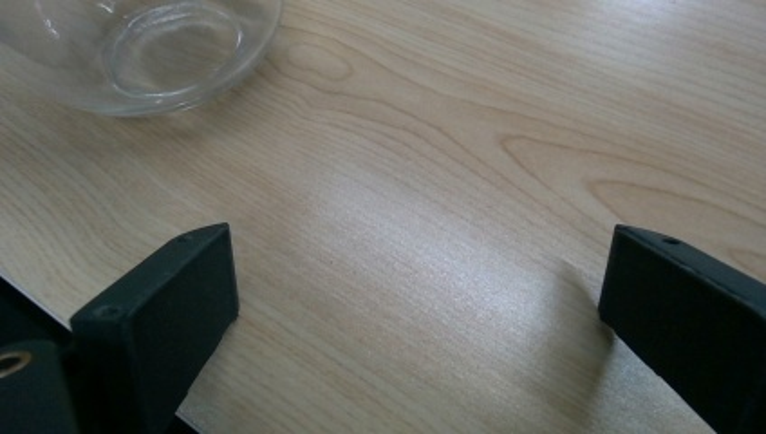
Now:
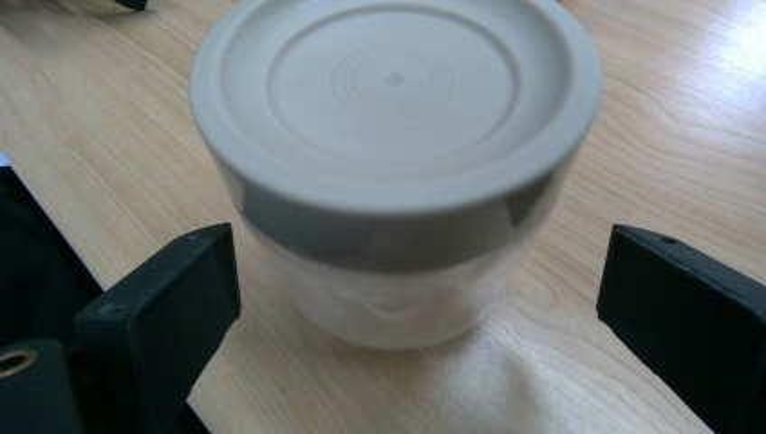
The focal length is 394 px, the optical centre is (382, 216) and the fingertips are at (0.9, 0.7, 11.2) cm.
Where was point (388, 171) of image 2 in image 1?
out of view
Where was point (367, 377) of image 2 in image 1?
[142, 164]
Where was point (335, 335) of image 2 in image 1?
[114, 127]
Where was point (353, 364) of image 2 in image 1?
[126, 155]
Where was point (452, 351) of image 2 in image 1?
[237, 129]
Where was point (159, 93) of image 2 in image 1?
out of view
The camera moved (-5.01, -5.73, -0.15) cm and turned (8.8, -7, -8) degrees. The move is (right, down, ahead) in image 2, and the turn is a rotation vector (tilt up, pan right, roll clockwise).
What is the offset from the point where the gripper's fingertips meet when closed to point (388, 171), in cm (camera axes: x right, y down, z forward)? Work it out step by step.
In image 1: out of view, so can't triangulate
Estimated depth ≈ 7.9 cm
Right of the camera = (x - centre x) * depth / focal length = (388 - 382) * 7.9 / 394 = 0.1 cm
Down from the camera = (y - centre y) * depth / focal length = (171 - 216) * 7.9 / 394 = -0.9 cm
Offset = (right, down, depth) - fingertips = (0.1, -0.9, 7.9) - (0.9, 0.7, 11.2) = (-0.8, -1.6, -3.3) cm
Is that point where the fingertips would close? no
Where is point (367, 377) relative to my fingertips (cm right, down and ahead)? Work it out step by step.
In image 1: (142, 164)
Lens distortion: small
Corrected for the turn = (142, 164) rotated by (-8.8, 7, 8) degrees = (211, 199)
Disparity in y = 199 - 377 = -178 px
Pixels from centre = 199 - 216 = -17 px
Depth = (focal length * move down - pixels from centre * move ahead) / disparity = (394 * (-5.73) - (-17) * (-0.15)) / (-178) = (-2257.62 - 2.55) / (-178) = -2260.17 / (-178) = 12.7 cm
Right of the camera = (x - centre x) * depth / focal length = (367 - 382) * 12.7 / 394 = -0.5 cm
Down from the camera = (y - centre y) * depth / focal length = (377 - 216) * 12.7 / 394 = 5.2 cm
Offset = (right, down, depth) - fingertips = (-0.5, 5.2, 12.7) - (0.9, 0.7, 11.2) = (-1.4, 4.5, 1.5) cm
Is that point where the fingertips would close? no
